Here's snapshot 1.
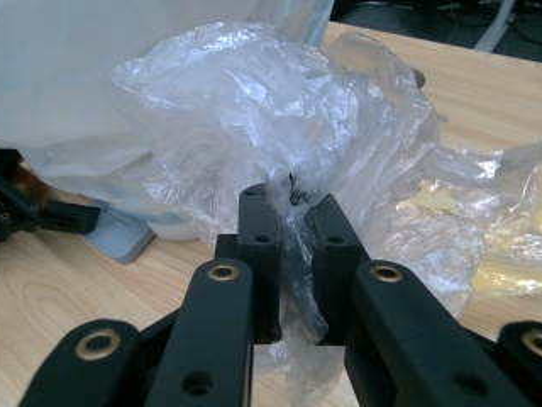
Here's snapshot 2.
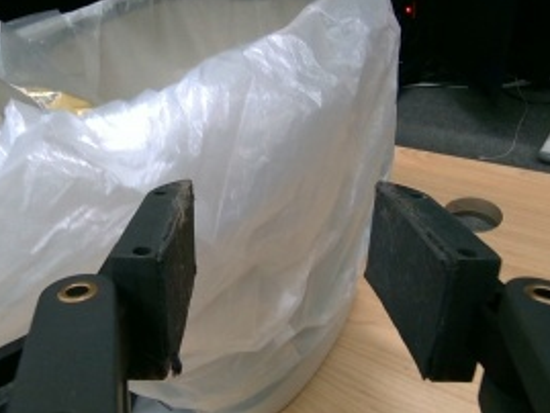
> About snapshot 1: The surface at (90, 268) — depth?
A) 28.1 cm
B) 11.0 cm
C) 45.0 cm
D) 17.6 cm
A)
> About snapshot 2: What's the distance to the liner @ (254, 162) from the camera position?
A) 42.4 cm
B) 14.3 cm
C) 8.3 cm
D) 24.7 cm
B)
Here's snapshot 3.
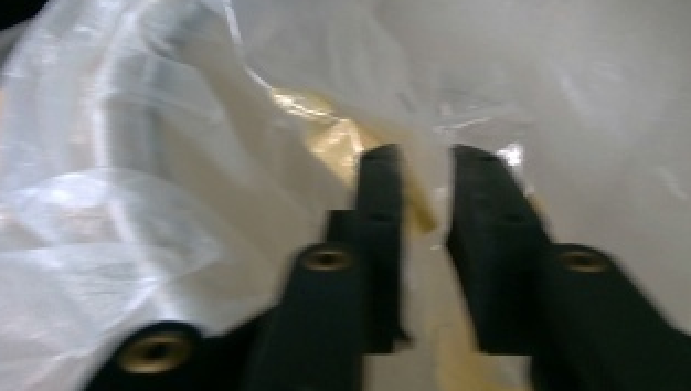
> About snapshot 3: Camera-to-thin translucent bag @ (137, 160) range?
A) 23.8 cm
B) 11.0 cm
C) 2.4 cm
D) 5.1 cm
B)
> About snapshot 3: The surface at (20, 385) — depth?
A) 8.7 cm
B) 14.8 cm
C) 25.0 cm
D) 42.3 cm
A)
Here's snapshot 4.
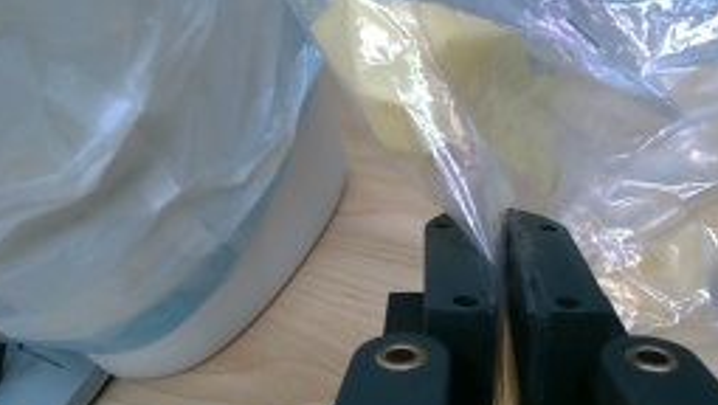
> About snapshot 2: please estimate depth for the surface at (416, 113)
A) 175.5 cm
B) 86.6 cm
A)
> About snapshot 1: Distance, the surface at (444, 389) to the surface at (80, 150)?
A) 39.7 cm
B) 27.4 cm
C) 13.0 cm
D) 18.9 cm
D)
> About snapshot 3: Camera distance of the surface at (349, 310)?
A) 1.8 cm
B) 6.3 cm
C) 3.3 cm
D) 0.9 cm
B)
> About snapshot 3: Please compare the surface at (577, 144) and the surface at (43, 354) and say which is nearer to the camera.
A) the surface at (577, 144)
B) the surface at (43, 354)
B)
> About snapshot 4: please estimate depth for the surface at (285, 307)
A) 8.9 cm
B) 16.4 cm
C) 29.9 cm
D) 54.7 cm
C)
